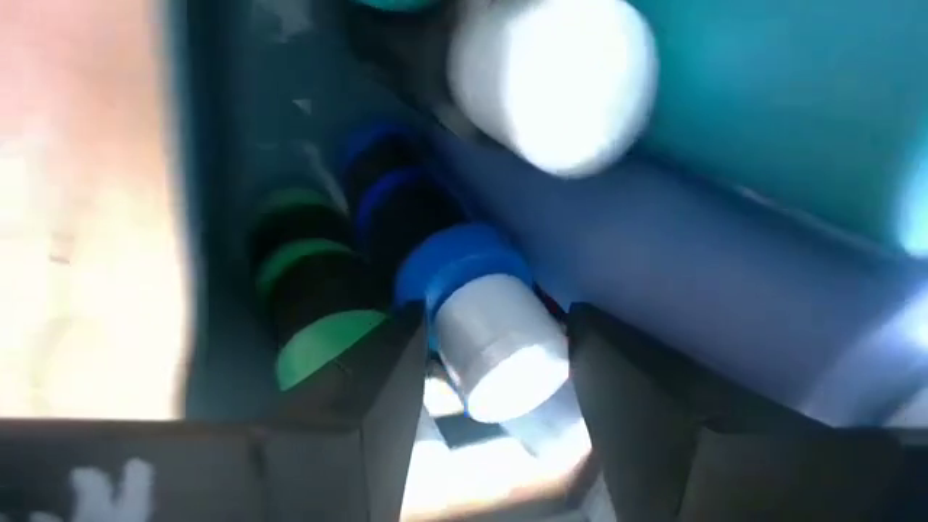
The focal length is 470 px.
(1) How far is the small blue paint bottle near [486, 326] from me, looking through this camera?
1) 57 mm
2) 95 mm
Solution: 2
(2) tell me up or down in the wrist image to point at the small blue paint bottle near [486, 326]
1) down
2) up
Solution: 2
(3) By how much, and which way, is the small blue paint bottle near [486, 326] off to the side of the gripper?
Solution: Left 5 mm.
